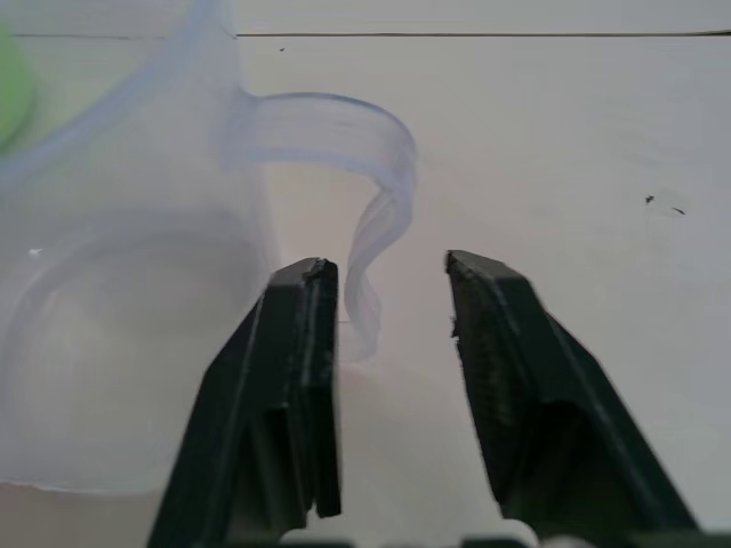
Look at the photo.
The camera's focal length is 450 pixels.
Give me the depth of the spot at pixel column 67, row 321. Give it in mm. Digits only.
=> 126
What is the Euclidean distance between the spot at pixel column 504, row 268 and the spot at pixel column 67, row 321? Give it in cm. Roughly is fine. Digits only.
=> 12
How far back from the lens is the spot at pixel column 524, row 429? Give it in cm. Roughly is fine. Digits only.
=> 6
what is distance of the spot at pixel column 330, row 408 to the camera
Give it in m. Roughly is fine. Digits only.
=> 0.06
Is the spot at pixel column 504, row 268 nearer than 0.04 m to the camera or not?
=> no
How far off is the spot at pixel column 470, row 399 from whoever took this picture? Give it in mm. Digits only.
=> 85
